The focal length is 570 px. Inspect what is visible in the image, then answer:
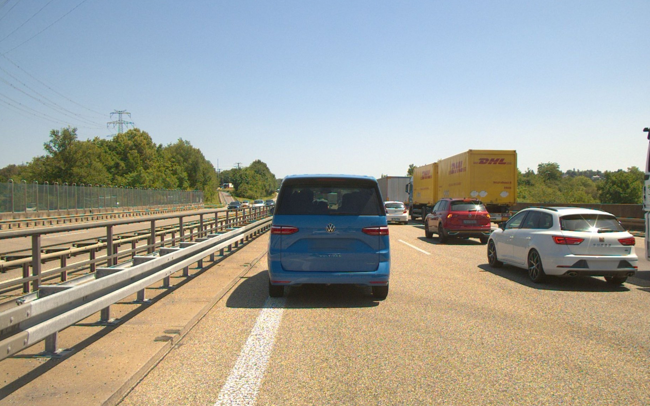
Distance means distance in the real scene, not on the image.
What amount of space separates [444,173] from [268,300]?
27569 mm

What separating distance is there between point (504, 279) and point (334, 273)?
4.49 m

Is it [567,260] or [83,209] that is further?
[83,209]

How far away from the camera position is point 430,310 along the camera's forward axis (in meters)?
7.94

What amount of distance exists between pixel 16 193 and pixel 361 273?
45.2 m

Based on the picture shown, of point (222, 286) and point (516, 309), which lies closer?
point (516, 309)

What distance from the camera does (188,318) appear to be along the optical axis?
22.9 ft

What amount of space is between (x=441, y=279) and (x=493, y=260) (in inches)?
121

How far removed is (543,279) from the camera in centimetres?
1082

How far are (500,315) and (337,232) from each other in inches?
98.9

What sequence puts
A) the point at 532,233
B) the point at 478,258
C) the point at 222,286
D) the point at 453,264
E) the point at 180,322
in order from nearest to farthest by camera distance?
1. the point at 180,322
2. the point at 222,286
3. the point at 532,233
4. the point at 453,264
5. the point at 478,258

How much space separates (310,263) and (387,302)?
1.31 meters

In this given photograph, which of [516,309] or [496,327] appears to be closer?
[496,327]

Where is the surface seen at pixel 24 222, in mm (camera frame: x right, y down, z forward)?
(-23355, 1480, 44775)

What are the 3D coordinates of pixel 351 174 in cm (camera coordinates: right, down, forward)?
(41, -42, 884)

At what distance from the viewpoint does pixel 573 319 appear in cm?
742

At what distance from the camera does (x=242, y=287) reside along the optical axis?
32.7 ft

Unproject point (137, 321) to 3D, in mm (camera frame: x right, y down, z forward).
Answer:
(-2206, 1323, 6753)

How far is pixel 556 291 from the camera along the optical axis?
9.88 metres

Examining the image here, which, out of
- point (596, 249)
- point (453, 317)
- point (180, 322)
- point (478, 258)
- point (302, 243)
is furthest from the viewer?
point (478, 258)

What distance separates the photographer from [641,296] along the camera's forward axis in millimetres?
9367

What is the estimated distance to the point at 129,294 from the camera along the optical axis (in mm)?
6217

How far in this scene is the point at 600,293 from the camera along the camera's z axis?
31.6 feet
